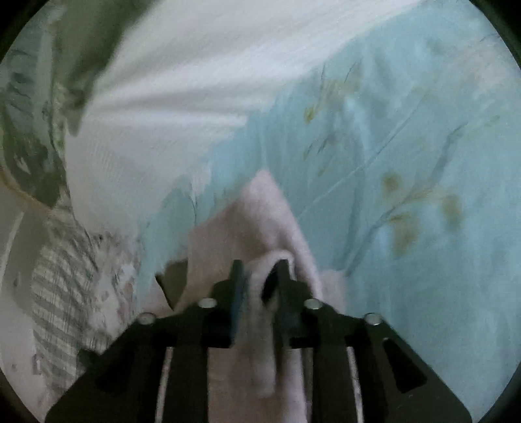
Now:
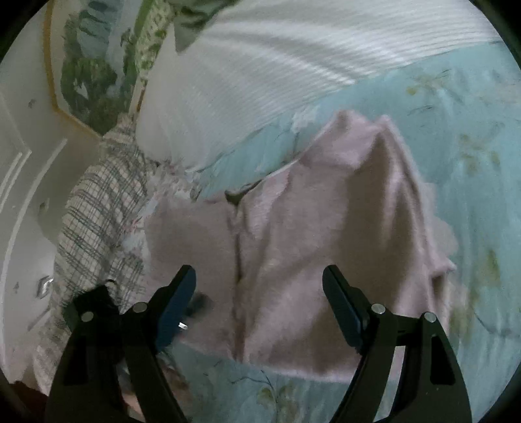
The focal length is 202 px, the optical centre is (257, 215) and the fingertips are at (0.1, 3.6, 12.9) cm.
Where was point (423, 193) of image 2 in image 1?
[323, 292]
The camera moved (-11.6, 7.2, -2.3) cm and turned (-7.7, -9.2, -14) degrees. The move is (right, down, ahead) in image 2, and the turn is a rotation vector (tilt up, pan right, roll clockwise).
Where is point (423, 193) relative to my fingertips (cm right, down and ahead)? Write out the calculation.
In image 1: (323, 292)
Lens distortion: too large to triangulate
Depth by eye ≈ 15.9 cm
Right of the camera ≈ 17.6 cm
Down from the camera ≈ -2.3 cm
From the fingertips = (right, down, depth) - fingertips = (17.6, -2.3, 15.9) - (0.1, 3.6, 12.9) = (17.5, -5.9, 3.0) cm
Between the fingers? no
